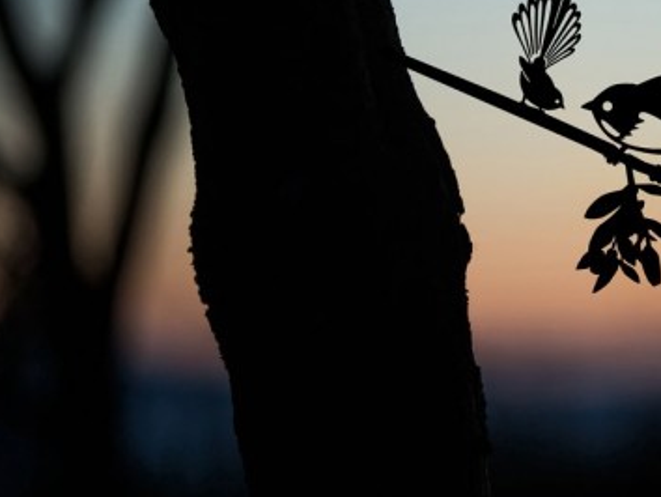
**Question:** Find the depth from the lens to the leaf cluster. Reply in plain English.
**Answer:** Close to 122.5 centimeters.

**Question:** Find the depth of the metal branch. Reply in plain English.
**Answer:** Close to 118.9 centimeters.

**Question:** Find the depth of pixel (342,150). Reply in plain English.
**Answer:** Close to 106.9 centimeters.

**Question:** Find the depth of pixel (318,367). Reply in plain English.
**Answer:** Close to 105.0 centimeters.

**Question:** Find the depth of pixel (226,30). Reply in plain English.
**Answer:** Close to 108.1 centimeters.

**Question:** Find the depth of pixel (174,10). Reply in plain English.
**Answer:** Close to 110.4 centimeters.

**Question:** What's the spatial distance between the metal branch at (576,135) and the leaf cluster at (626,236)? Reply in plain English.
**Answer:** That's roughly 9.4 centimeters.

